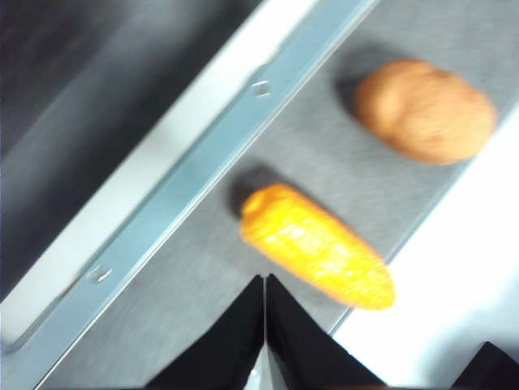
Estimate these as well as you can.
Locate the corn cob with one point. 316,247
